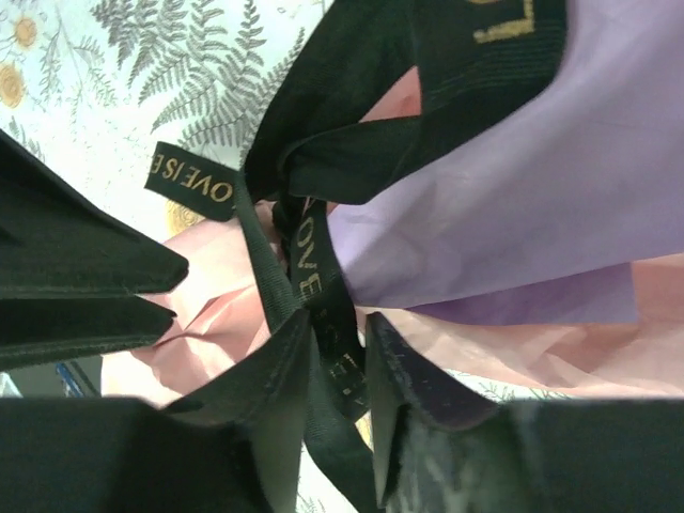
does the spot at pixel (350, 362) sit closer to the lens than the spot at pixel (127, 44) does Yes.
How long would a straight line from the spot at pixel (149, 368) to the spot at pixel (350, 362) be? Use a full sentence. Going straight from the spot at pixel (149, 368) to the spot at pixel (350, 362) covers 9.2 cm.
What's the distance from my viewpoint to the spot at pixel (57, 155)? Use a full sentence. The spot at pixel (57, 155) lies at roughly 30.6 cm from the camera.
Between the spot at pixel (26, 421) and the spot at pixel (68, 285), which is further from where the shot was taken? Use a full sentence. Of the spot at pixel (68, 285) and the spot at pixel (26, 421), the more remote from the camera is the spot at pixel (68, 285).
